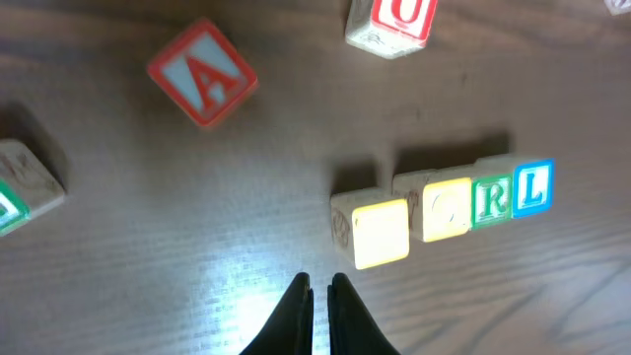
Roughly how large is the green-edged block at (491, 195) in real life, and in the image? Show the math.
Physical size ~ 2.7 cm
Endpoints: (491, 177), (491, 225)
Apparent size = 225 - 177 = 48 px
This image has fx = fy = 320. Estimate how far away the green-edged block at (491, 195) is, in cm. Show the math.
Depth = focal length * physical size / apparent size = 320 * 2.7 / 48 = 18.0 cm
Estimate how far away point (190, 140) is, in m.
0.150
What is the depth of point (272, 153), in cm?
16.4
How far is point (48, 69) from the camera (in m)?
0.129
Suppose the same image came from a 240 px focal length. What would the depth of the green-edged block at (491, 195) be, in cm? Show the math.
Depth = focal length * physical size / apparent size = 240 * 2.7 / 48 = 13.5 cm
